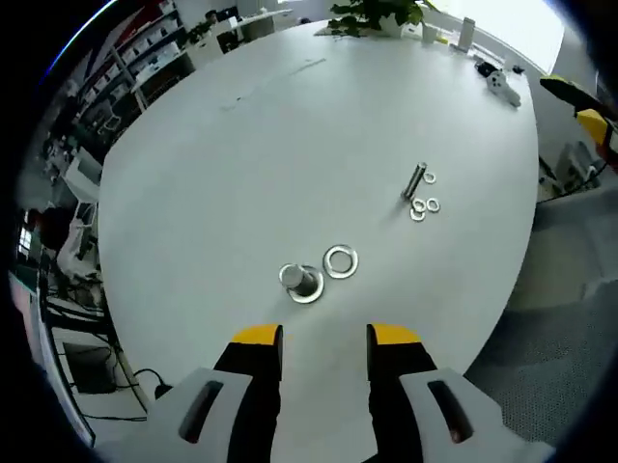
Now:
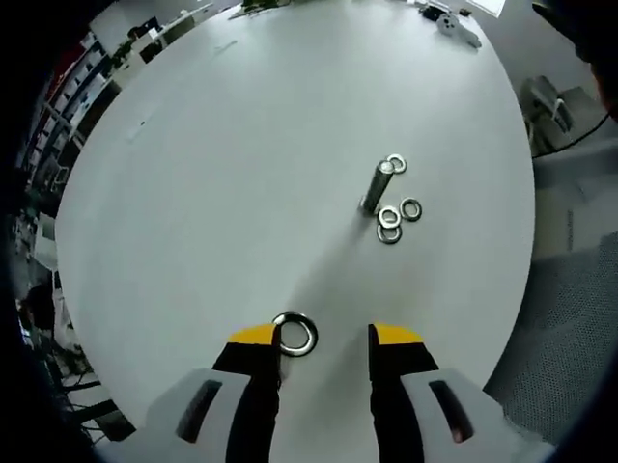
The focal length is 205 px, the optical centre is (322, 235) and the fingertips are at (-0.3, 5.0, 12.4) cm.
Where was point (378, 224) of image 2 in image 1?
[411, 207]
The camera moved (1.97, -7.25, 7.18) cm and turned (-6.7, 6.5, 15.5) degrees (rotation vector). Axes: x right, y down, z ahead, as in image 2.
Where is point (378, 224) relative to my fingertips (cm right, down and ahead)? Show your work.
Match in image 1: (411, 207)
Lens distortion: small
With the camera's turn undone = (411, 207) rotated by (6.7, -6.5, -15.5) degrees = (373, 164)
Shift in y = 164 - 224 = -60 px
Pixels from centre = 164 - 235 = -71 px
Depth = (focal length * move down - pixels from centre * move ahead) / shift = (205 * (-7.25) - (-71) * 7.18) / (-60) = (-1486.25 - (-509.78)) / (-60) = -976.47 / (-60) = 16.3 cm
Right of the camera = (x - centre x) * depth / focal length = (378 - 322) * 16.3 / 205 = 4.5 cm
Down from the camera = (y - centre y) * depth / focal length = (224 - 235) * 16.3 / 205 = -0.9 cm
From the fingertips = (right, down, depth) - fingertips = (4.5, -0.9, 16.3) - (-0.3, 5.0, 12.4) = (4.8, -5.9, 3.9) cm
Between the fingers? no
